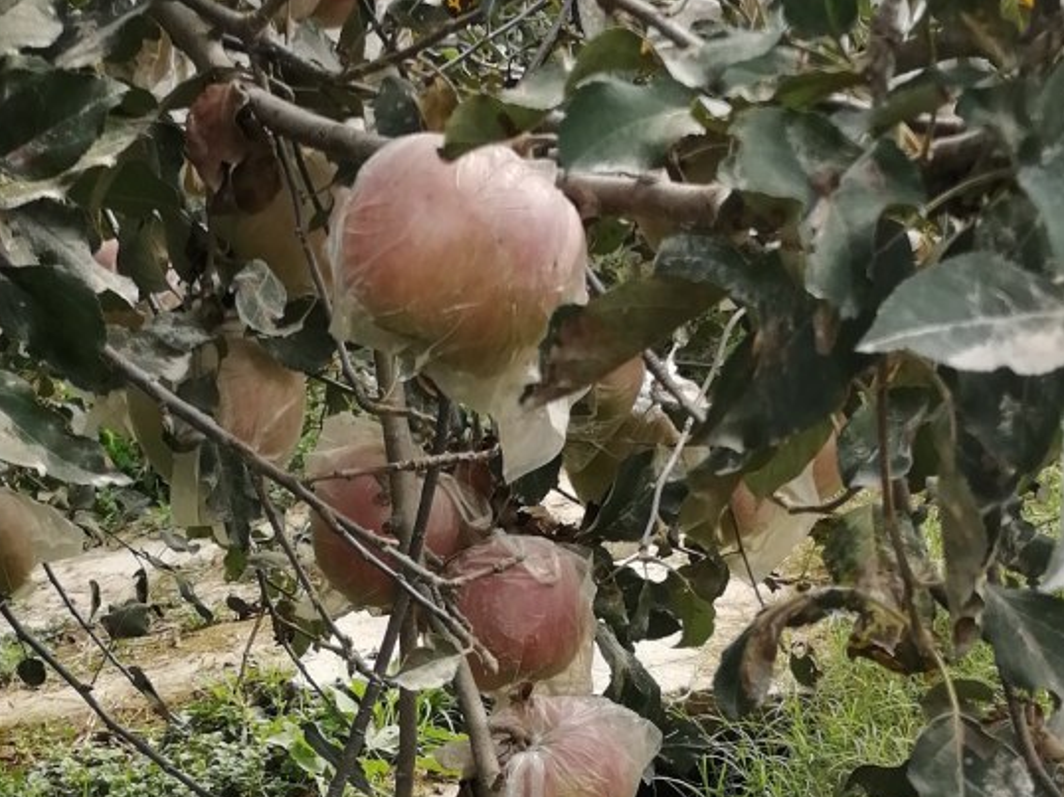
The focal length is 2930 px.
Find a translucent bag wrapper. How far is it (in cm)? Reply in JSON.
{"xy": [461, 279], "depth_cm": 100.7}
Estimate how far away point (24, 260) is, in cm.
110.2
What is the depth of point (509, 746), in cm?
129.6
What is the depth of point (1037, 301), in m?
0.80
